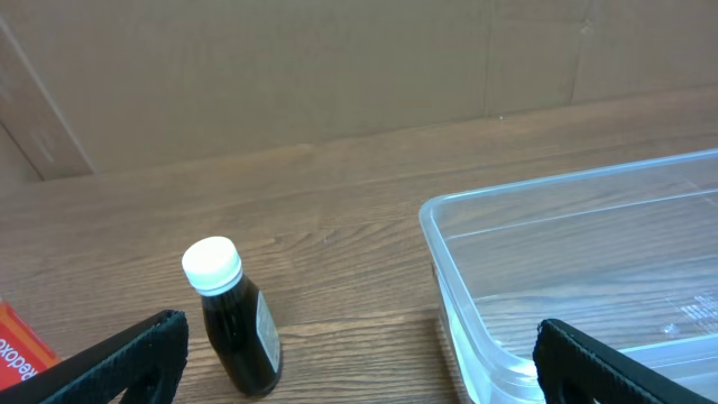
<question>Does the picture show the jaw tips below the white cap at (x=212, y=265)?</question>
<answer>Yes.</answer>
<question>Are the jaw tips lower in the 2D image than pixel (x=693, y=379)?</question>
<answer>No.</answer>
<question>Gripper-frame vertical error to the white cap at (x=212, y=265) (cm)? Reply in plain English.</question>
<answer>The gripper's vertical error to the white cap at (x=212, y=265), expressed in its own frame, is 4.6 centimetres down.</answer>
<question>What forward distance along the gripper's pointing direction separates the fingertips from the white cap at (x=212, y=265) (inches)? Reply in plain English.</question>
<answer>In the gripper's forward direction, the gap from the tips to the white cap at (x=212, y=265) measures 3.7 inches.</answer>
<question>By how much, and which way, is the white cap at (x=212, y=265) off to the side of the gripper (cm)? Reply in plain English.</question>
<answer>Centering the tool tip on the white cap at (x=212, y=265) calls for a sideways translation of 8.1 centimetres to the left.</answer>
